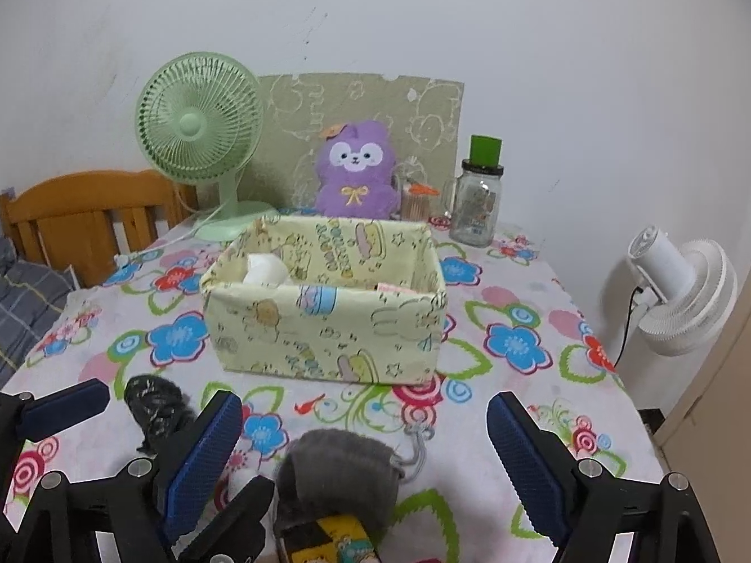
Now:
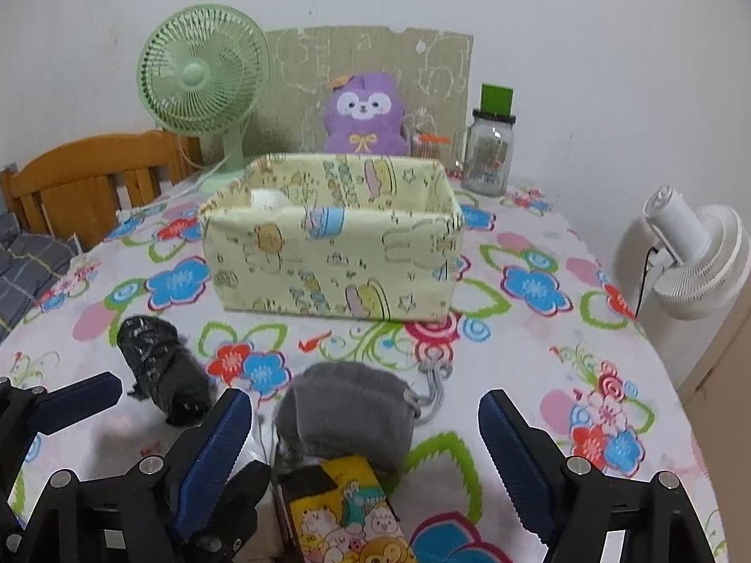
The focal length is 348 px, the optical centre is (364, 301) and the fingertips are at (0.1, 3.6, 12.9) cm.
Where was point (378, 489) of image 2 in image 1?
[367, 542]
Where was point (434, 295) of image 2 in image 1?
[420, 363]
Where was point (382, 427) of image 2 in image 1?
[370, 489]
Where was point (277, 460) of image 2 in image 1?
[279, 515]
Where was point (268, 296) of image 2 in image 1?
[265, 361]
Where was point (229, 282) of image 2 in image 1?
[230, 347]
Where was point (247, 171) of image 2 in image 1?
[243, 233]
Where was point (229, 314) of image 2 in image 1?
[229, 374]
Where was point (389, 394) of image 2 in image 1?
[376, 460]
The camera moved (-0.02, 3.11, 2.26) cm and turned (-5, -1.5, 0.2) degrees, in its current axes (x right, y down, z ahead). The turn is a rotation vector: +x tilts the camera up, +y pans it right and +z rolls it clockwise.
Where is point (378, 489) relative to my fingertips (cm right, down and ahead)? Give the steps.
In image 1: (367, 542)
Lens distortion: too large to triangulate
Estimated depth ≈ 15.3 cm
Right of the camera ≈ 0.7 cm
Down from the camera ≈ 9.2 cm
Offset = (right, down, depth) - fingertips = (0.7, 9.2, 15.3) - (0.1, 3.6, 12.9) = (0.6, 5.6, 2.4) cm
Between the fingers? no
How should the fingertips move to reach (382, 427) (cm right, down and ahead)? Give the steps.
In image 1: (370, 489)
Lens distortion: too large to triangulate
Estimated depth ≈ 17.4 cm
Right of the camera ≈ 0.9 cm
Down from the camera ≈ 6.6 cm
Offset = (right, down, depth) - fingertips = (0.9, 6.6, 17.4) - (0.1, 3.6, 12.9) = (0.8, 3.0, 4.5) cm
Between the fingers? no
